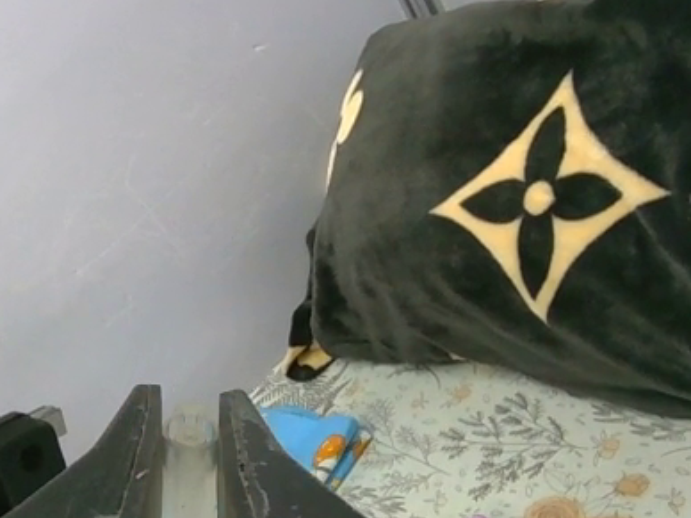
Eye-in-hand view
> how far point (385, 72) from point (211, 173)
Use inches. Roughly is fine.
Around 9 inches, point to point.
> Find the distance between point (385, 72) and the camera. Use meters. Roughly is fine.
0.68 meters from the camera.
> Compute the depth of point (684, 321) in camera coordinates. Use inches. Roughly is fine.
Point (684, 321) sits about 19 inches away.
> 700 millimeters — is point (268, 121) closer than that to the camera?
No.
